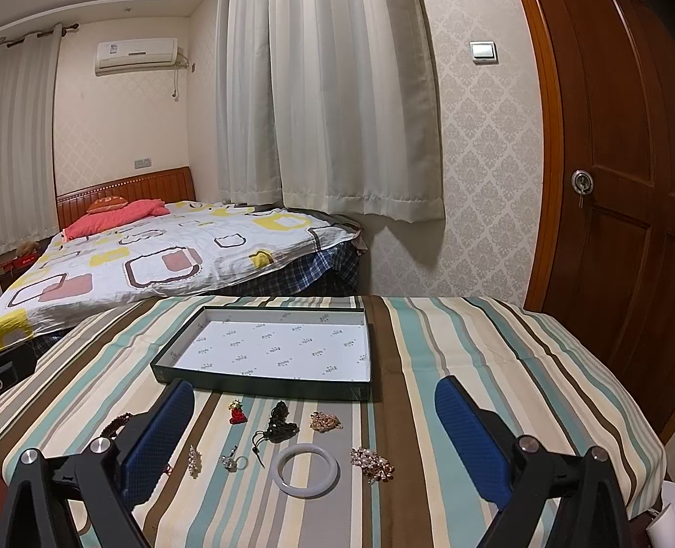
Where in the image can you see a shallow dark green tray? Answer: (x=267, y=386)
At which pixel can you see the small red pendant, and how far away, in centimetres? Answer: (x=237, y=411), 33.2 centimeters
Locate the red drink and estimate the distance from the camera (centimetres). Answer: This photo doesn't show any red drink.
